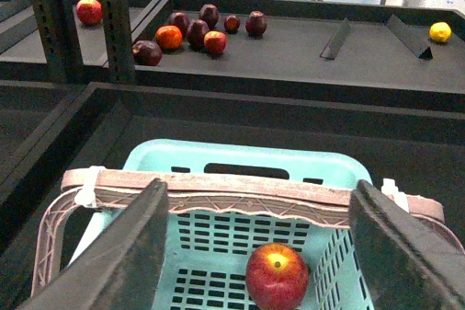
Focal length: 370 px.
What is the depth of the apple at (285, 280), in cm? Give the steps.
Physical size ≈ 7.6 cm
Opposite edges: (246, 270), (307, 286)
Apparent size = √((307 - 246)² + (286 - 270)²) = 63 px
Depth = focal length · physical size / apparent size = 370 · 7.6 / 63 = 44.6 cm
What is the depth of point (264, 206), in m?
0.243
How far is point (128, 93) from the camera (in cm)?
84.0
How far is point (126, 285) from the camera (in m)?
0.068
